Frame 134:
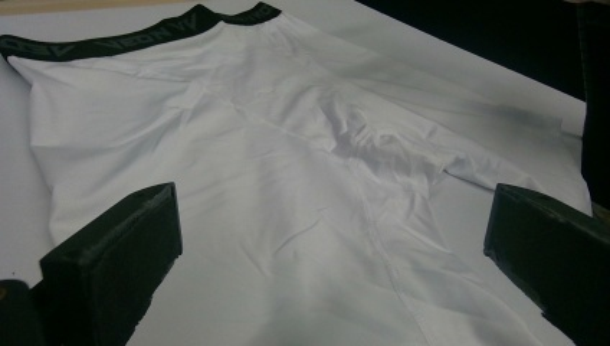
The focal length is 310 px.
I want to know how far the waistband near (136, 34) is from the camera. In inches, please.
12.2in
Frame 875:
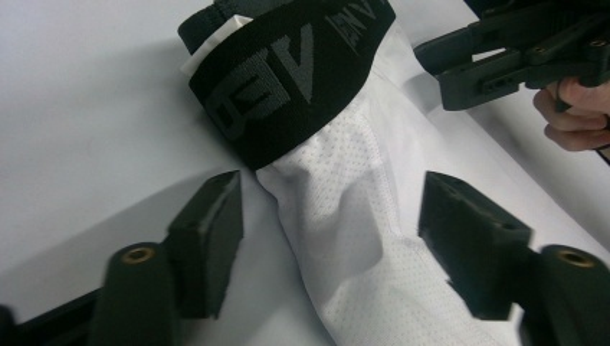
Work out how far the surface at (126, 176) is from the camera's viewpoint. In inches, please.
3.8in
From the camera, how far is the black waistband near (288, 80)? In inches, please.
3.6in
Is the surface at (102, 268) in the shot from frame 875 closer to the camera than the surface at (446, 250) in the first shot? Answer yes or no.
yes
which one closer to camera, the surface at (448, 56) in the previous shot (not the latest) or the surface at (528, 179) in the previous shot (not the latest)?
the surface at (528, 179) in the previous shot (not the latest)
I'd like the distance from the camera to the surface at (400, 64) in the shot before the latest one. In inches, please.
16.6in
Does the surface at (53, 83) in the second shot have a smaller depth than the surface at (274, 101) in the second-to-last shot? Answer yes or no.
yes
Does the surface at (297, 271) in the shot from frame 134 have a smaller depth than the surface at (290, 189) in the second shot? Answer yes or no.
no
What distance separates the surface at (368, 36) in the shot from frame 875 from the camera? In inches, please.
6.6in
